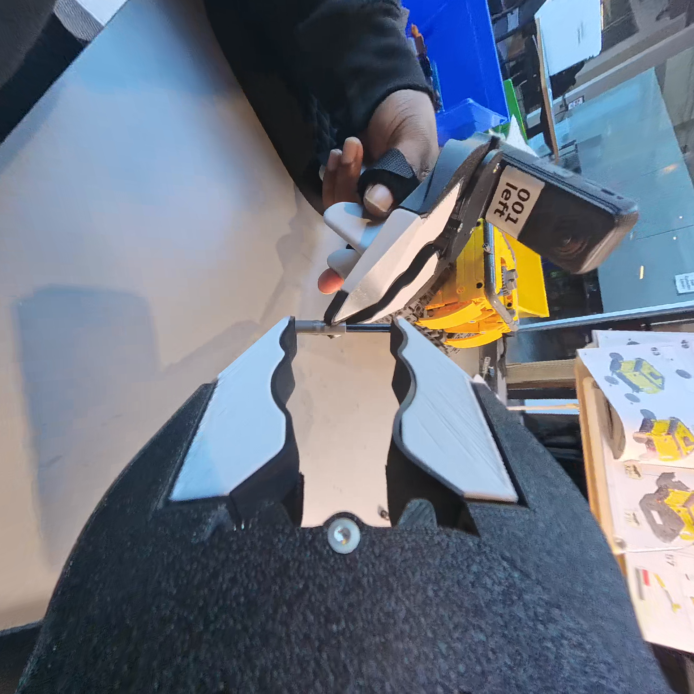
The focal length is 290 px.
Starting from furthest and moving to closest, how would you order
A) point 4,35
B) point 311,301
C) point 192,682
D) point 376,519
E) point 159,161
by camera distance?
point 376,519 → point 311,301 → point 159,161 → point 4,35 → point 192,682

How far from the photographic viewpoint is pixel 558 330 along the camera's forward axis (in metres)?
4.25

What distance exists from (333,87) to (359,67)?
23mm

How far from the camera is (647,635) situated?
1.044 ft

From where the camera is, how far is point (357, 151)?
18.9cm

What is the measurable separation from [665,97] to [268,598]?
22.096 ft

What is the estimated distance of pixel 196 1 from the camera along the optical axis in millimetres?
194

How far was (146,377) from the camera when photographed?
5.89 inches

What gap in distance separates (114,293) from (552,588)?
188 mm

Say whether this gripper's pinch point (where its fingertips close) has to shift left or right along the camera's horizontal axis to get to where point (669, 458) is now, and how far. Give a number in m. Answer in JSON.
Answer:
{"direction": "right", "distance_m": 0.382}

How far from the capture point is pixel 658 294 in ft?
10.97

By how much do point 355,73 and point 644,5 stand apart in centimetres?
715.7

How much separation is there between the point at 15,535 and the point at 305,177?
26.7cm

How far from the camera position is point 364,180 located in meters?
0.17

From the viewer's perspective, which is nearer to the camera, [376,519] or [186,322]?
[186,322]

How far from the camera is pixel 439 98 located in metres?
0.51

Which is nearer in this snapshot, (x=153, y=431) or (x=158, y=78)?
(x=153, y=431)

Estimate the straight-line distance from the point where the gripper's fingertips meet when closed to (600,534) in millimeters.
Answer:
120

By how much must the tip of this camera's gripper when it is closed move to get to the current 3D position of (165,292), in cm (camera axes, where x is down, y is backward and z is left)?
(-1.6, -0.8, 10.0)

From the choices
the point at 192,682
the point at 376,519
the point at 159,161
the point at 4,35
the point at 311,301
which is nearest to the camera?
the point at 192,682

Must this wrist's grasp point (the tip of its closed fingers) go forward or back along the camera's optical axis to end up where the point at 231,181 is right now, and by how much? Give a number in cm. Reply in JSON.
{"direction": "forward", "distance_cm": 4.7}

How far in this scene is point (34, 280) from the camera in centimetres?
12.3

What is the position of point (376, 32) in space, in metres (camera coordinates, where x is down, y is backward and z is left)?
(-0.206, -0.191, -0.020)

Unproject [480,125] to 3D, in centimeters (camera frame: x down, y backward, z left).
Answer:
(-29.6, -39.0, -17.9)

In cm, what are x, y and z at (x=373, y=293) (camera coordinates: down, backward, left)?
(-2.6, -14.1, -1.3)

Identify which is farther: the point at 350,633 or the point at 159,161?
the point at 159,161

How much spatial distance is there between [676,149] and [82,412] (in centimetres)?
607.7
